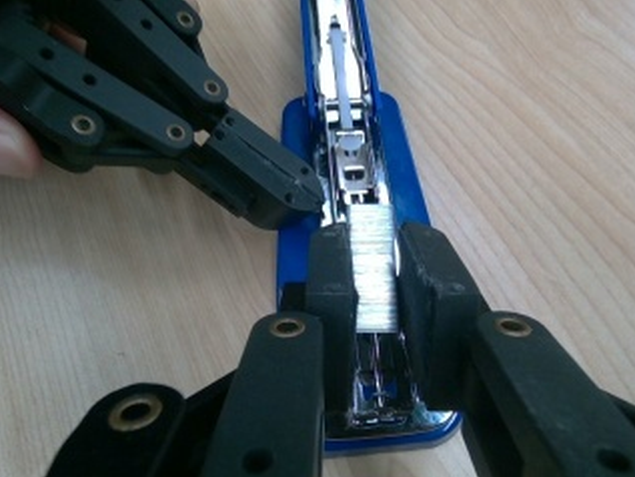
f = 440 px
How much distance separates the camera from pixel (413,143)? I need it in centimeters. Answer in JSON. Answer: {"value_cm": 18.0}
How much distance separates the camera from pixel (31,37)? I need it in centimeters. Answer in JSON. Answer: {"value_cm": 10.5}
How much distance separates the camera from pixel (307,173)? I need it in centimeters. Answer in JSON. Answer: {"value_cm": 13.8}
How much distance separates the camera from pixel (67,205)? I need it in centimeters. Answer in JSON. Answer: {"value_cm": 17.7}
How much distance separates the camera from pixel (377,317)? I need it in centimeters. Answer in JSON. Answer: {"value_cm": 9.0}
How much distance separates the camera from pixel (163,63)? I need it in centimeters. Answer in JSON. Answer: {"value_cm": 12.3}
